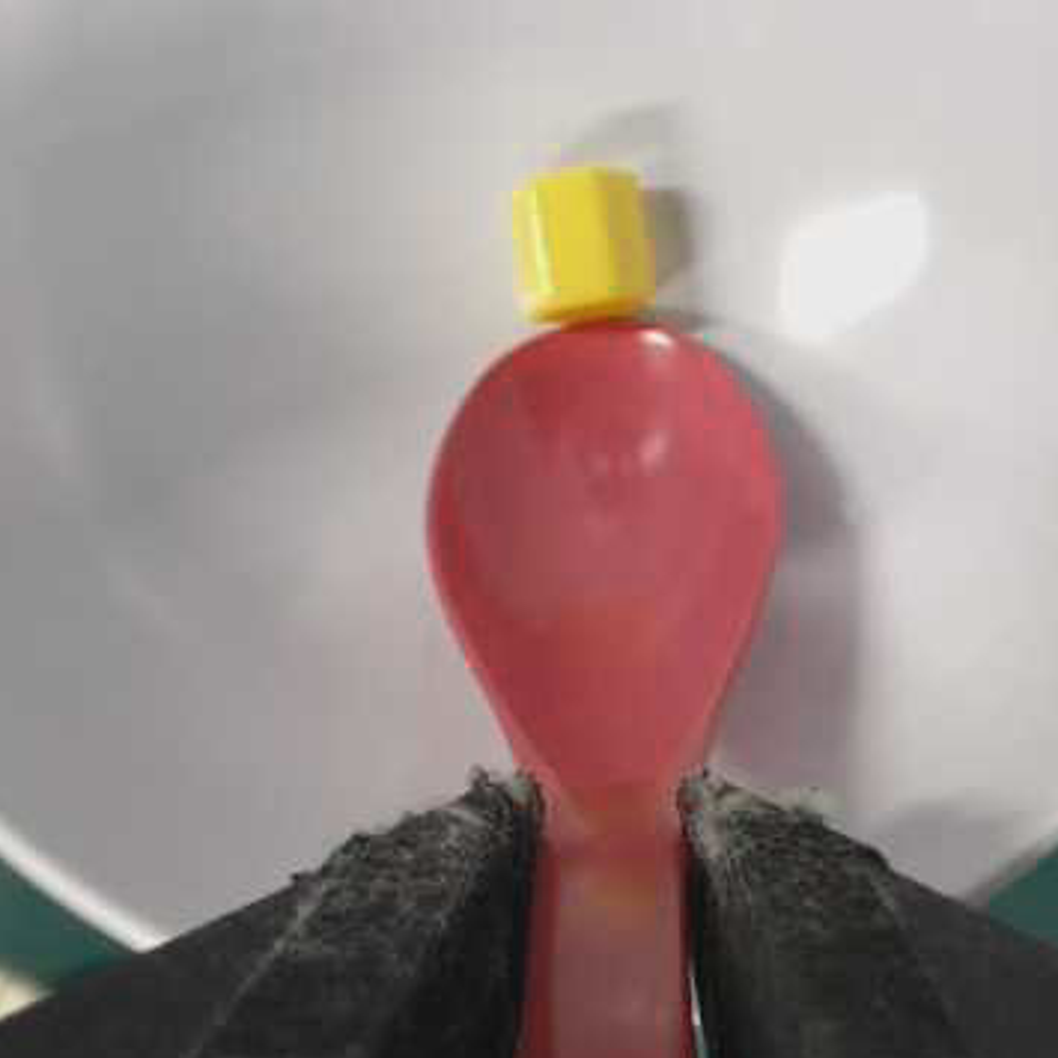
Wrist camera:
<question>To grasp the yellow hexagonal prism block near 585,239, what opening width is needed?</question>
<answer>1.6 centimetres</answer>
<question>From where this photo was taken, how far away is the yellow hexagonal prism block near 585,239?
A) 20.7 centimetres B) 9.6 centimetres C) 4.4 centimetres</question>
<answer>A) 20.7 centimetres</answer>
